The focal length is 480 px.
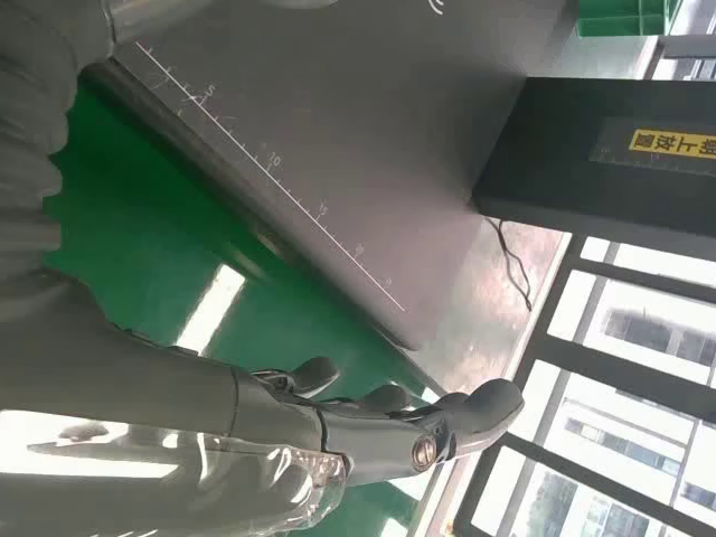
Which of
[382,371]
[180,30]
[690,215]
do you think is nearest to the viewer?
[180,30]

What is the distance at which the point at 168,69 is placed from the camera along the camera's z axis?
205mm

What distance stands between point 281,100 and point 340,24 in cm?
6.1

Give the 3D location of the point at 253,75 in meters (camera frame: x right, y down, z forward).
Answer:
(-0.050, -0.093, 0.237)

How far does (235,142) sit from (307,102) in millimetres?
51

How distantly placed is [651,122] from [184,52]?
0.353 m

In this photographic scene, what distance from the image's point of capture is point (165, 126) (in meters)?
0.215

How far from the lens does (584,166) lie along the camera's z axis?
1.277ft

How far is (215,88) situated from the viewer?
0.223 meters

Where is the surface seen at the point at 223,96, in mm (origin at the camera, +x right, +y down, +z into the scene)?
(-62, -79, 227)

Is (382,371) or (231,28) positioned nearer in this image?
(231,28)

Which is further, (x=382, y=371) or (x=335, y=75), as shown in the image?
(x=382, y=371)

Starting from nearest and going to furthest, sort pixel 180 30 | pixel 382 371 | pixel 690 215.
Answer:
pixel 180 30 → pixel 690 215 → pixel 382 371

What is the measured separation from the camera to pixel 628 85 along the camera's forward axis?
0.398 metres

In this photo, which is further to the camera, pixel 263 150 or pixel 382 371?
pixel 382 371

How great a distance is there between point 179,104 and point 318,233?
0.365 ft

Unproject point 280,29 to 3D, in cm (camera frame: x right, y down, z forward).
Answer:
(-3.8, -11.8, 24.2)

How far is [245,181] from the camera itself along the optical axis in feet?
0.815

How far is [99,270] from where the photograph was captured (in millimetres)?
269

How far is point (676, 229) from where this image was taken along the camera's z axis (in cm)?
33.3

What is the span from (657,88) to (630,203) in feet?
0.357

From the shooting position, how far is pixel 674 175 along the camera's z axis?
1.143 ft

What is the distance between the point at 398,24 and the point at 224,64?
0.136 m
